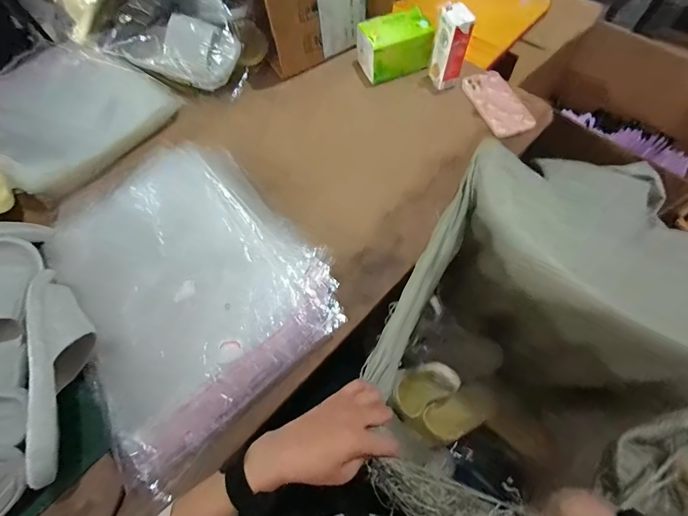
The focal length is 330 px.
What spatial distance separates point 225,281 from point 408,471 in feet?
1.129

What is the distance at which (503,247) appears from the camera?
499 mm

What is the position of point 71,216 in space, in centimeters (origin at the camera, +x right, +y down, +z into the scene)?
(-47.4, -7.3, 57.8)

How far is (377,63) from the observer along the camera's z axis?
0.645m

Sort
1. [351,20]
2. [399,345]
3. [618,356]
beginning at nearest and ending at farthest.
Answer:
[399,345]
[618,356]
[351,20]

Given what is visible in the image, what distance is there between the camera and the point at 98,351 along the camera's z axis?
46.8cm

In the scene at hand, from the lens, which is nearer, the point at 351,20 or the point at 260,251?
the point at 260,251

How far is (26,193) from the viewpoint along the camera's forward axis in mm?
593

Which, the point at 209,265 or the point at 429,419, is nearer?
the point at 209,265

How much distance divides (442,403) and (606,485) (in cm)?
34.1

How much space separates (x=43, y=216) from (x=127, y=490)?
0.501 meters

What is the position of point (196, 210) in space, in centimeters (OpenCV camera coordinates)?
(-23.4, -7.5, 52.7)

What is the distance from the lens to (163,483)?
1.383 ft

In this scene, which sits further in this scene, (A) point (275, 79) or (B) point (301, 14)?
(A) point (275, 79)

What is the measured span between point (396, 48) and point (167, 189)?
19.51 inches

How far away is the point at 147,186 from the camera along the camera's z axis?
0.577 meters

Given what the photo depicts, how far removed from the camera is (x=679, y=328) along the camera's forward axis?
679 millimetres

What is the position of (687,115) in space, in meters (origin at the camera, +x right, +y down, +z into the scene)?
(0.890, -0.370, 0.859)

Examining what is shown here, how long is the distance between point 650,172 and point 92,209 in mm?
1019

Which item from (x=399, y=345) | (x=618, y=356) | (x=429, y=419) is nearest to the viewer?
(x=399, y=345)

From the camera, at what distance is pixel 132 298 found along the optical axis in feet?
1.634

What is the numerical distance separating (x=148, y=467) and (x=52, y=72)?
76.9 cm

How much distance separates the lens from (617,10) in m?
1.551
